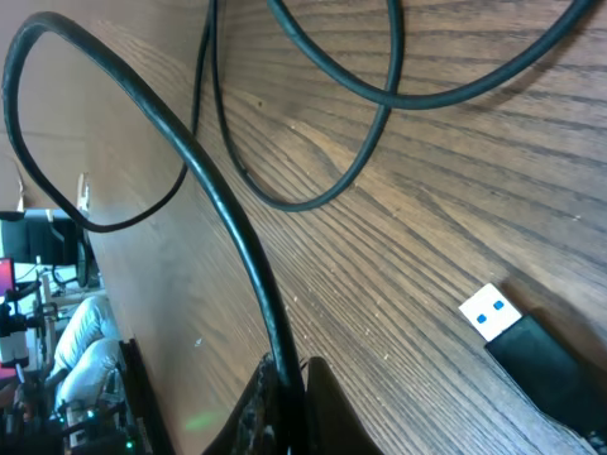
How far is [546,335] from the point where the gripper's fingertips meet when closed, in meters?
0.07

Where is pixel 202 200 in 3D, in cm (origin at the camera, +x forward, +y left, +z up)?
(31.4, 7.7, 2.1)

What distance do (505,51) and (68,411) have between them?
2006 mm

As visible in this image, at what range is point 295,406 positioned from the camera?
2.81 inches

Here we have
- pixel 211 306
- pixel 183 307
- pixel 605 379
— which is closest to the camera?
pixel 605 379

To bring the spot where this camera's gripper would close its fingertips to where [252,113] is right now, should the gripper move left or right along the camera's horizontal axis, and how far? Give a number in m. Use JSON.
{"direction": "left", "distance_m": 0.030}

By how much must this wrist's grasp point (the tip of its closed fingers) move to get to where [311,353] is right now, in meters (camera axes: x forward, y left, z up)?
(0.111, -0.004, -0.029)

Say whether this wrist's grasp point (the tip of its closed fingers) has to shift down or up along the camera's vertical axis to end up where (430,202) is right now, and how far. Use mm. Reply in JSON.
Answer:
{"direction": "up", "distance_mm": 43}

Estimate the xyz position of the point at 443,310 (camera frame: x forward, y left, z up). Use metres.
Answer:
(0.140, -0.048, -0.028)

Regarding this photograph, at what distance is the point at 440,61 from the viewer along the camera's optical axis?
13.5 cm

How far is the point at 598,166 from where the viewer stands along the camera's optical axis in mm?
100

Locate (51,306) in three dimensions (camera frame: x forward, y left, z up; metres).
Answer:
(2.321, 1.436, -0.450)

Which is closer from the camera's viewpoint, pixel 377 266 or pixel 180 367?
pixel 377 266

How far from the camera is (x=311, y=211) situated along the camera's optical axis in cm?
19.9

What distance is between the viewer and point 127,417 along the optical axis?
1.508 feet

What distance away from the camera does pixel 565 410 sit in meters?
0.10

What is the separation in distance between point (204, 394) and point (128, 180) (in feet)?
0.99

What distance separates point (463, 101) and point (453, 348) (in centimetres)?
8.1

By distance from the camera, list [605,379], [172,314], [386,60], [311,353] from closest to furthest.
1. [605,379]
2. [386,60]
3. [311,353]
4. [172,314]

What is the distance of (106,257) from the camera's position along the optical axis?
0.68m

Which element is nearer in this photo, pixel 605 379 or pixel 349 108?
pixel 605 379

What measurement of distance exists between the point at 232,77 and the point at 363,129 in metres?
0.13

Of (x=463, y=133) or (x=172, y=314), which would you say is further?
(x=172, y=314)

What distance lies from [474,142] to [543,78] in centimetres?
2.5

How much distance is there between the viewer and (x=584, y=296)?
104 mm

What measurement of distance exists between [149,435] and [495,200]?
44.2 cm

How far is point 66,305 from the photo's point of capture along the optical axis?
2.38 meters
